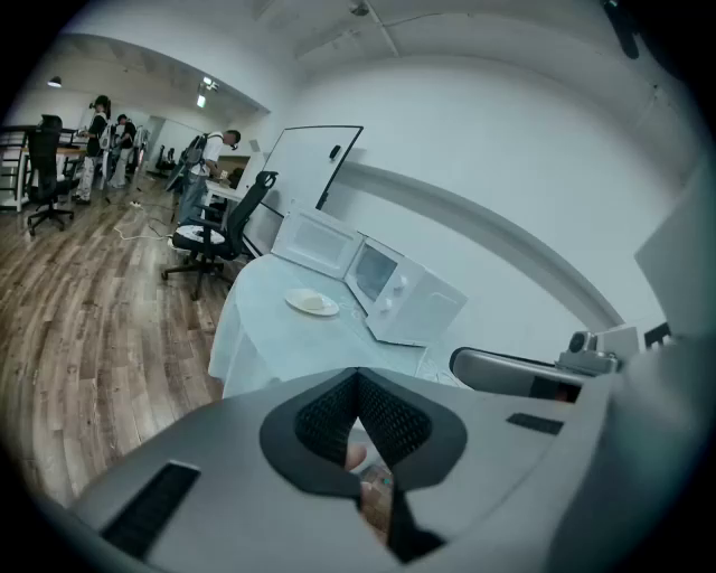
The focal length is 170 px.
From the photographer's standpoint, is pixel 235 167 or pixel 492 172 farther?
pixel 235 167

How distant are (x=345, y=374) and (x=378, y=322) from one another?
393 millimetres

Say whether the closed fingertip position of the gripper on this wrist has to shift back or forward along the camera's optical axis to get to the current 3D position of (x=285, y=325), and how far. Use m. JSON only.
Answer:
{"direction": "forward", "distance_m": 0.249}

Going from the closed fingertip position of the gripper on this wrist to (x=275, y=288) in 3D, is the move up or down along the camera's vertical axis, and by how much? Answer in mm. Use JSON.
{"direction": "up", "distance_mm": 47}

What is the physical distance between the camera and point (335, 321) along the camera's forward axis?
48.5 cm

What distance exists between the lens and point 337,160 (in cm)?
107.1

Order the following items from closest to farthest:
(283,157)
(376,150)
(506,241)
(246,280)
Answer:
(246,280)
(506,241)
(376,150)
(283,157)

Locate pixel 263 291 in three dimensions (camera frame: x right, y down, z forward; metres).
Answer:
(-0.256, 0.015, 0.425)

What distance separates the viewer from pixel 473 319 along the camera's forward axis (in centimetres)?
87.9

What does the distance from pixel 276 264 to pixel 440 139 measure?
1262 mm

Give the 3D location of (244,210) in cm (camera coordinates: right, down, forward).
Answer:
(-94.4, -62.9, 119.1)

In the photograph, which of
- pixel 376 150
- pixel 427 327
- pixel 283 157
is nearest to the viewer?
pixel 427 327

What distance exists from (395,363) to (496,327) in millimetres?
794

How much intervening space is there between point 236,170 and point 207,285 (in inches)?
107.93

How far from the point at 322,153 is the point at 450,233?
1148 mm

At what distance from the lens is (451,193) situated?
842 millimetres

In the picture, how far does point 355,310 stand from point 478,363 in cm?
52.4

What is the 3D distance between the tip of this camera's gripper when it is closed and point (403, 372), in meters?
0.375

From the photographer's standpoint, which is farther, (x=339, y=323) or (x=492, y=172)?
(x=492, y=172)

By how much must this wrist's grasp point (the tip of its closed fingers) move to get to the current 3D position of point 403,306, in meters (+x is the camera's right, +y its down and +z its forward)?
(0.113, 0.000, 0.323)

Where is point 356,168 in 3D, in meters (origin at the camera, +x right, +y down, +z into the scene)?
(-0.009, -0.999, 1.264)

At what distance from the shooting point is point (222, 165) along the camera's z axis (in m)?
2.803

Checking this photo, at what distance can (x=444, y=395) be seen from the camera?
6.6 centimetres

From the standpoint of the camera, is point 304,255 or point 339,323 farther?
point 304,255

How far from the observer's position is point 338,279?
2.716 feet

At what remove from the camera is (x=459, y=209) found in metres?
0.938

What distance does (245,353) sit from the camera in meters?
0.259
